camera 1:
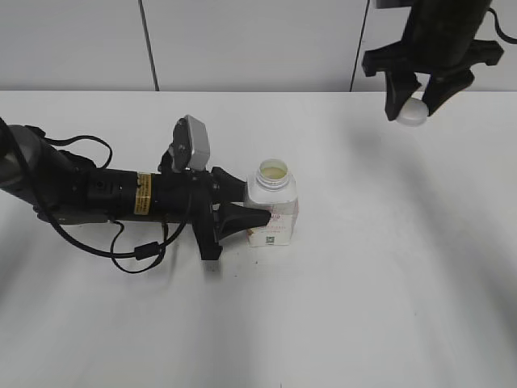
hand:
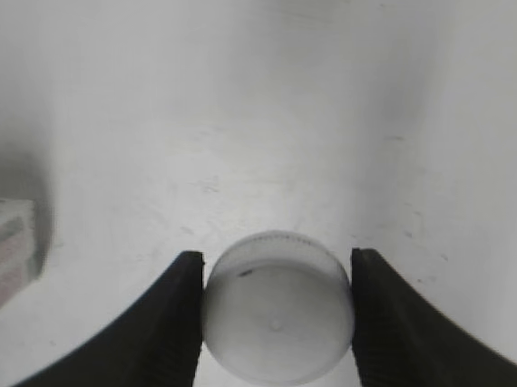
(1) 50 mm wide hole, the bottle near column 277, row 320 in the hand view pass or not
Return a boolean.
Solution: true
